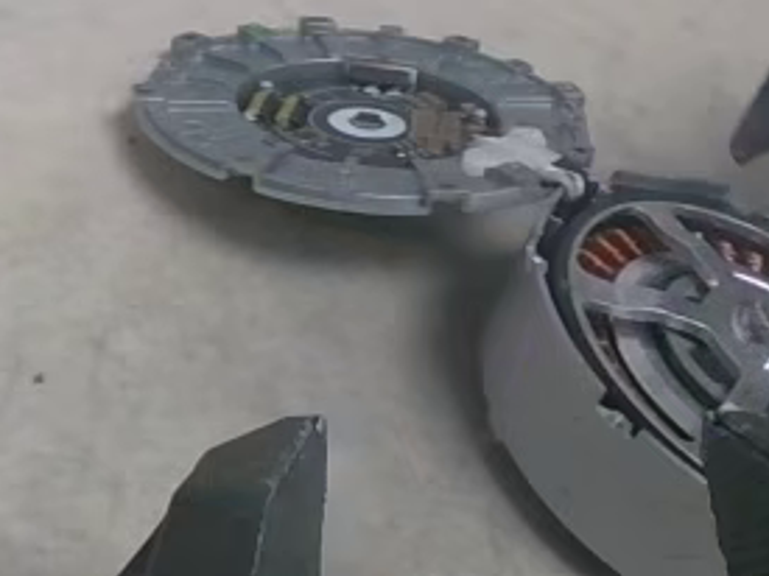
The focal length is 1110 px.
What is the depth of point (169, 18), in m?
0.250
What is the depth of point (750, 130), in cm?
19.7
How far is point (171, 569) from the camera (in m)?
0.076
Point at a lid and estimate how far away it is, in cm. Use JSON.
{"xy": [342, 118], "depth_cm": 21.4}
